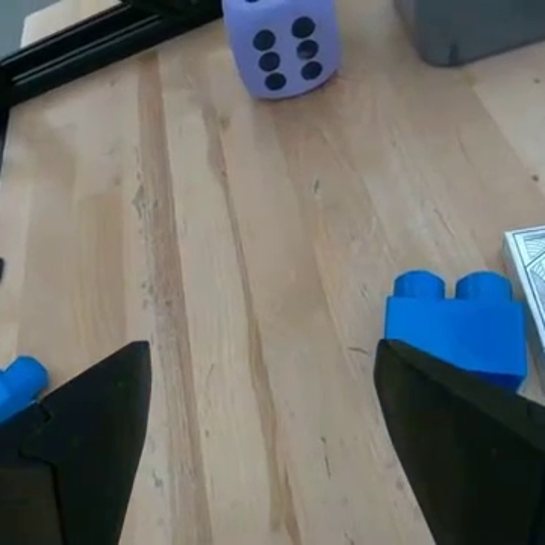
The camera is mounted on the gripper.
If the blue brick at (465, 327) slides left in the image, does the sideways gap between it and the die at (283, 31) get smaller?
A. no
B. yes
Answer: B
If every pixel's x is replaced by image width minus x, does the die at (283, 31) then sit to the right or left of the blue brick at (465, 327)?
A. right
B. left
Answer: A
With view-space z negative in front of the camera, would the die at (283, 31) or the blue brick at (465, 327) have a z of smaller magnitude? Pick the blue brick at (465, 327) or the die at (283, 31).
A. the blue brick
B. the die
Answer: A
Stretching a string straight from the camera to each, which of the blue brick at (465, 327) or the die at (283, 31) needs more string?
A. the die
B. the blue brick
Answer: A
